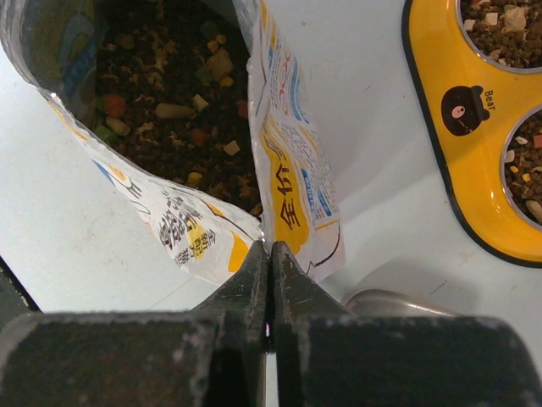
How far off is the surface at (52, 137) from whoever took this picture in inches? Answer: Approx. 17.1 in.
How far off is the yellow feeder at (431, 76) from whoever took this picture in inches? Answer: Approx. 15.6 in.
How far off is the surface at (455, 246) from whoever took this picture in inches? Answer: Approx. 16.2 in.
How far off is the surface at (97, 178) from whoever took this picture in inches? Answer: Approx. 17.0 in.
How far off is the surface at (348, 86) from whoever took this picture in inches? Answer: Approx. 16.4 in.
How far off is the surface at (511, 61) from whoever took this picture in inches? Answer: Approx. 14.7 in.
